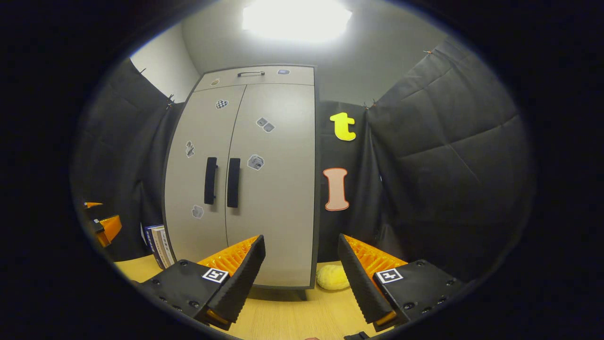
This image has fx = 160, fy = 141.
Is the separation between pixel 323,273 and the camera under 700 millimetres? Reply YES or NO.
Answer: YES
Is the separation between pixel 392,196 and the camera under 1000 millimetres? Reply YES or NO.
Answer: YES
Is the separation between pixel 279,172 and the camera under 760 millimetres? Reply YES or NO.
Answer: YES
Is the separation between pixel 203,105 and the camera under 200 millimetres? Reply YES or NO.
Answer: NO
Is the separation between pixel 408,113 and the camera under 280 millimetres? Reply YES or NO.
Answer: NO
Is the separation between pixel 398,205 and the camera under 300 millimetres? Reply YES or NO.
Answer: NO
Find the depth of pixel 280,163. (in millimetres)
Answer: About 390 millimetres
